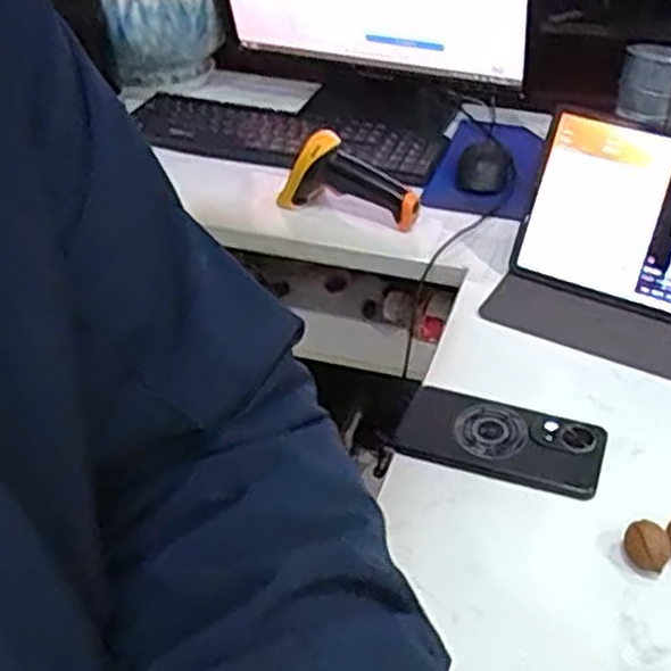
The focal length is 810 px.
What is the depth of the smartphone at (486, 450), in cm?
65.4
